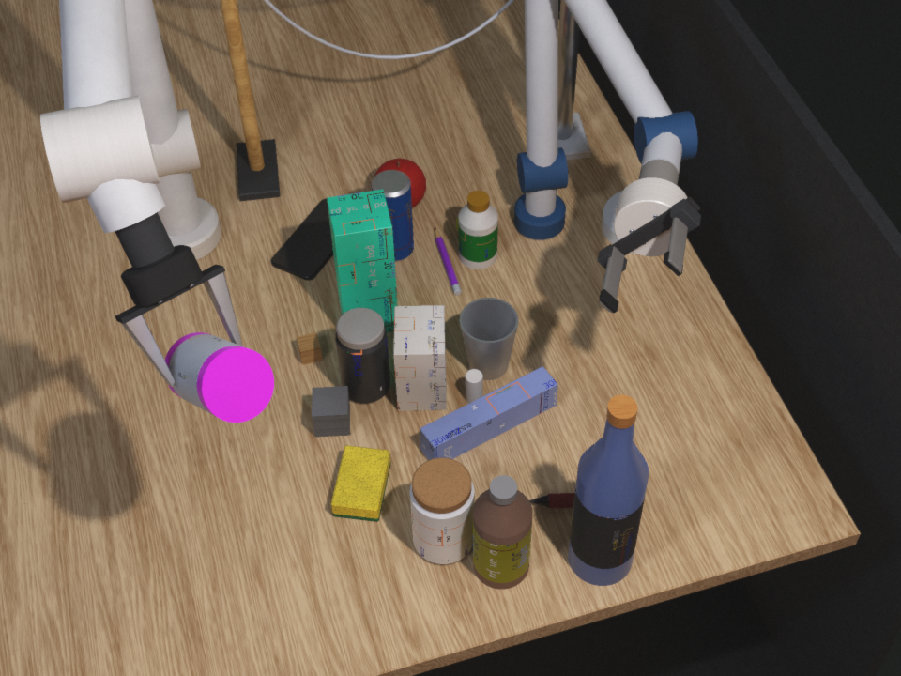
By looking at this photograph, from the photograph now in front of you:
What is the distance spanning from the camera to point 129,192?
1.192 meters

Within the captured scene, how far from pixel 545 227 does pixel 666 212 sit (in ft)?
1.531

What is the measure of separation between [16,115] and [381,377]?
2.689ft

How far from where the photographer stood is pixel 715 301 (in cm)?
179.7

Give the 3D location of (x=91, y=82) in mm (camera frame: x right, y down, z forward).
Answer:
(-330, -235, 1204)

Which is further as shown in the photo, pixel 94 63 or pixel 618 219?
pixel 618 219

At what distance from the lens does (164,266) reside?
1.222m

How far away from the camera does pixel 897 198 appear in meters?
2.926

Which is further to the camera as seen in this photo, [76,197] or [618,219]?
[618,219]

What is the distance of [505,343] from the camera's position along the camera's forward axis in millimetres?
1651

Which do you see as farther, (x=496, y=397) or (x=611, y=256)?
(x=496, y=397)

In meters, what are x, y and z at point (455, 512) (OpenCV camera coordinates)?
(0.006, 0.194, 1.462)

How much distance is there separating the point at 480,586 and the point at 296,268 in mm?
554

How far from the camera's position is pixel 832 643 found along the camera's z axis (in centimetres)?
201.7

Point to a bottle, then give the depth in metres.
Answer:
(478, 232), 1.783 metres

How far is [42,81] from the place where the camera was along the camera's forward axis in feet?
6.931

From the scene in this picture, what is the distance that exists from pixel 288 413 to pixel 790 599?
94.5cm

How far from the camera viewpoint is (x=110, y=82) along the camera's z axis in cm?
121.1
